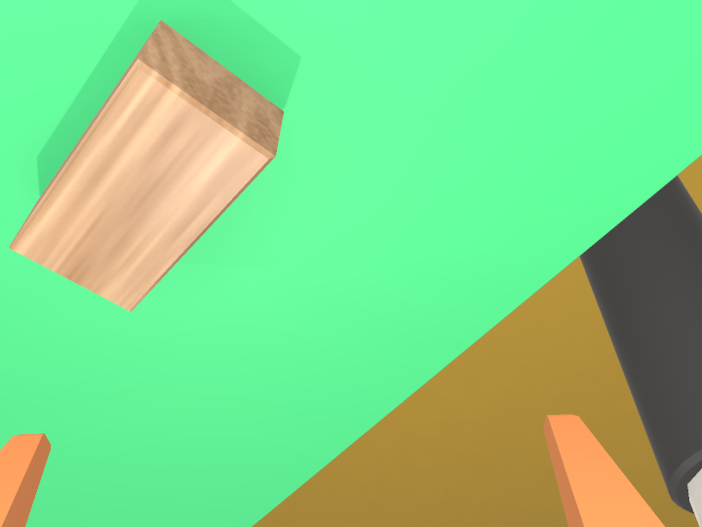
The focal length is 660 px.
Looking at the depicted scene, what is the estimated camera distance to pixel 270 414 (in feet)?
1.146

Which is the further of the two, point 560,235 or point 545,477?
point 545,477

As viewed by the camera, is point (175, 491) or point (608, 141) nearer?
point (608, 141)

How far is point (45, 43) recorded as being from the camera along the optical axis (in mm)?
217

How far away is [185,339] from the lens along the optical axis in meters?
0.311

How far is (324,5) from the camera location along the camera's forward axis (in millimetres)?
207

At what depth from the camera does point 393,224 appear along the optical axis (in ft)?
0.868

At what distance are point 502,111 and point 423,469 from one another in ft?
5.177

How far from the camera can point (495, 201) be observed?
0.841ft

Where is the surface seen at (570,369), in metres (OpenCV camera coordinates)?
(0.473, 0.228, 1.423)

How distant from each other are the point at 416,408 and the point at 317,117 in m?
1.354

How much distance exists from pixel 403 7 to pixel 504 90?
0.149 ft

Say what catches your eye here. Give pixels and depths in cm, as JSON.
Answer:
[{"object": "block", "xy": [151, 171], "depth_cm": 21.1}]

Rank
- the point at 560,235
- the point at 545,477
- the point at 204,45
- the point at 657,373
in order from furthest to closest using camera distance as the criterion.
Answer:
the point at 545,477 → the point at 657,373 → the point at 560,235 → the point at 204,45

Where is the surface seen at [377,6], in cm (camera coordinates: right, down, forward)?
(0.8, -8.1, 20.7)

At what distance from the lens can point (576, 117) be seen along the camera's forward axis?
0.762ft

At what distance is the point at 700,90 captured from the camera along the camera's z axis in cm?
22.5

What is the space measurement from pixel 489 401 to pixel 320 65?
1.375 meters
